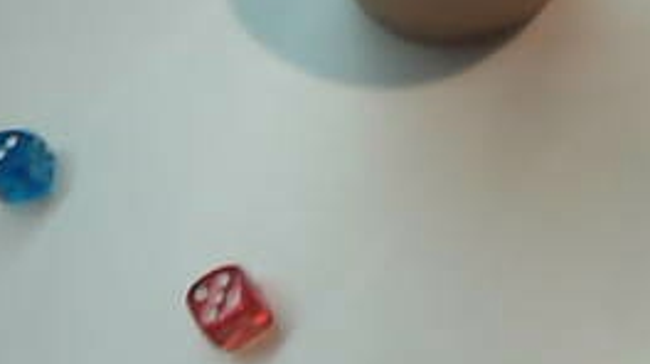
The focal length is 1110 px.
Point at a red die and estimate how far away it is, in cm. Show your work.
Position in the image: (227, 311)
Opposite edges: (204, 274), (255, 346)
Size in pixels = sqrt((255 - 204)^2 + (346 - 274)^2) = 88 px
Physical size: about 1.7 cm
Depth = focal length * physical size / size in pixels = 1110 * 1.7 / 88 = 21.4 cm
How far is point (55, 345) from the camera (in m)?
0.226
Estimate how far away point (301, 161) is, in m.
0.235
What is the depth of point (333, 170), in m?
0.232
